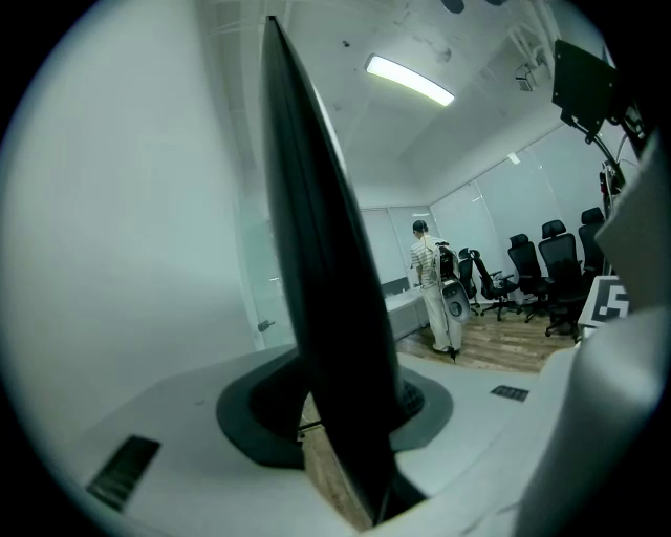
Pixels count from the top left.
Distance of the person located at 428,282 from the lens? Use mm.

The depth is 1694 mm.

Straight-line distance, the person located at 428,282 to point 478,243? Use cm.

Estimated: 168.8 cm.

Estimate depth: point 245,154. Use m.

The depth is 1.862 m.

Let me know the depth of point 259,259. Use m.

The camera is 1.628 m from point 259,259.

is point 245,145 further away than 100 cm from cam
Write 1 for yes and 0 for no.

1

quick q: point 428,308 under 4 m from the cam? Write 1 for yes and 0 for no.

1

